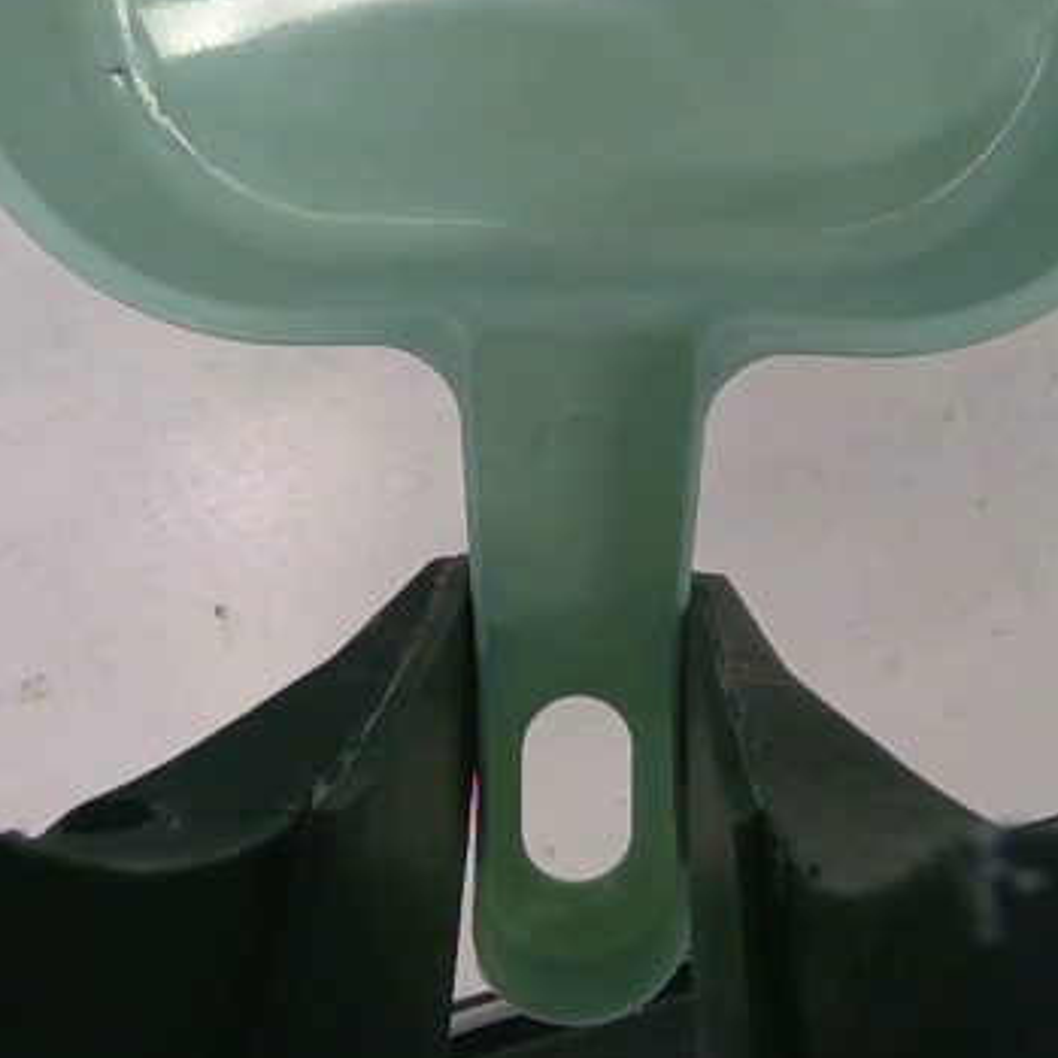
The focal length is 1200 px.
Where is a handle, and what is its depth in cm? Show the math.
Pixel: (583, 416)
Edges: (583, 331), (583, 1020)
Apparent span = 1020 - 331 = 689 px
True span ~ 8.0 cm
Depth = focal length * true span / apparent span = 1200 * 8.0 / 689 = 13.9 cm
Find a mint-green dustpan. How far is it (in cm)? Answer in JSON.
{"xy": [598, 65], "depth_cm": 15.8}
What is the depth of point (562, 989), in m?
0.138
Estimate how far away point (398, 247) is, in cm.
16.1
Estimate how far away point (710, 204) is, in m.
0.163
